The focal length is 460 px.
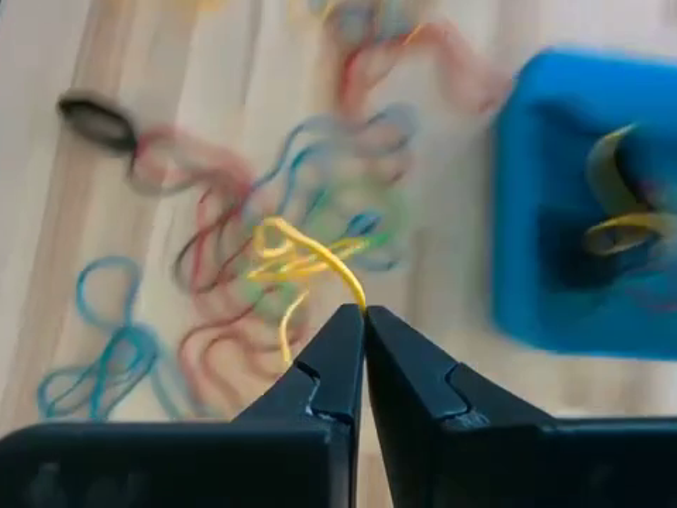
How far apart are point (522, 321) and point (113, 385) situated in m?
0.254

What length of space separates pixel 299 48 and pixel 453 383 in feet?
1.058

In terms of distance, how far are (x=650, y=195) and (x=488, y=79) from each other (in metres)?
0.141

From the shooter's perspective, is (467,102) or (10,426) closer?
(10,426)

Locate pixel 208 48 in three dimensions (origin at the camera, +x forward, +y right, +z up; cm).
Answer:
(33.1, -9.5, 15.0)

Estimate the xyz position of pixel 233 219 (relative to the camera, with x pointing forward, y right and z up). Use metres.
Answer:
(0.313, -0.072, 0.024)

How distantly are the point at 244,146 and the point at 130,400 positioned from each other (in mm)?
184

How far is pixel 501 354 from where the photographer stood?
1.041ft

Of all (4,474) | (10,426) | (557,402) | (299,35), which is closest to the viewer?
(4,474)

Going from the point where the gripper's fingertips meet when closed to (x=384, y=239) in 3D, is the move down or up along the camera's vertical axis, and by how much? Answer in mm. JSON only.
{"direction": "up", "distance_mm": 28}

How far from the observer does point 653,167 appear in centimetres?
35.1

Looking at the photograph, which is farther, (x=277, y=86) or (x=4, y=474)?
(x=277, y=86)

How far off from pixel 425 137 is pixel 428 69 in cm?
5.4

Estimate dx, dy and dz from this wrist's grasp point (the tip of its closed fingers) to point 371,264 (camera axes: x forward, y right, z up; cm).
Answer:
(20.8, 1.4, 1.1)

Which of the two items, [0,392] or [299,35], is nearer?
[0,392]

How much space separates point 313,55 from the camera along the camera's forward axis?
338 millimetres

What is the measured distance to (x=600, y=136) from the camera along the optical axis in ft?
1.149

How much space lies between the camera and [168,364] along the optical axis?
0.962ft

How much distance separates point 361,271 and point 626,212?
189 mm

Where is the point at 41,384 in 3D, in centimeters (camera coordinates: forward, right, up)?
(28.3, -18.7, -8.2)

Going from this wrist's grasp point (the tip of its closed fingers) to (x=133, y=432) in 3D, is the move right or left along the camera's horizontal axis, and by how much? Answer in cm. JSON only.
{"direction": "left", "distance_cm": 2.4}

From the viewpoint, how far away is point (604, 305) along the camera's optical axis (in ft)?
1.077

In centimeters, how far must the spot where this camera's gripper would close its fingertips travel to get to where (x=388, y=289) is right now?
20.8

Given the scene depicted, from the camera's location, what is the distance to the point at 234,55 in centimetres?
33.2

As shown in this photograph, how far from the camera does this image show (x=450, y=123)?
0.341 metres

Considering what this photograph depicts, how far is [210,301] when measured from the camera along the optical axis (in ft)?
0.993

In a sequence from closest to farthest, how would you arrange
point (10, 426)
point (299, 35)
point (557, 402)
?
point (10, 426)
point (557, 402)
point (299, 35)
